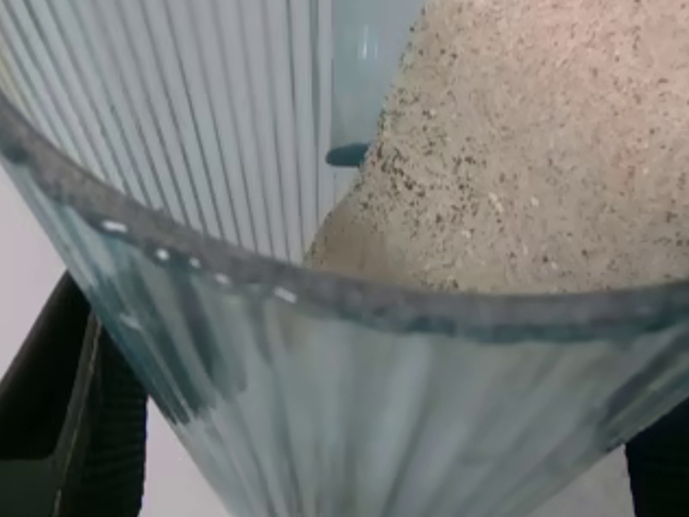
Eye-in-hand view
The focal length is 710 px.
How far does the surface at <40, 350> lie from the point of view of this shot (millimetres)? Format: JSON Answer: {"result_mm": 87}
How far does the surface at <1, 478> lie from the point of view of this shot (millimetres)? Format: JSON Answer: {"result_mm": 72}
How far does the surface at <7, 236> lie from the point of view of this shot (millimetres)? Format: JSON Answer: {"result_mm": 429}
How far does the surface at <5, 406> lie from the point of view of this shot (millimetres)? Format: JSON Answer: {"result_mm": 80}
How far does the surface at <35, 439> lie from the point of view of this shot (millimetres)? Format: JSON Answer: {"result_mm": 81}
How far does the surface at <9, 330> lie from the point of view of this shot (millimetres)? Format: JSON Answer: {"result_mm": 470}
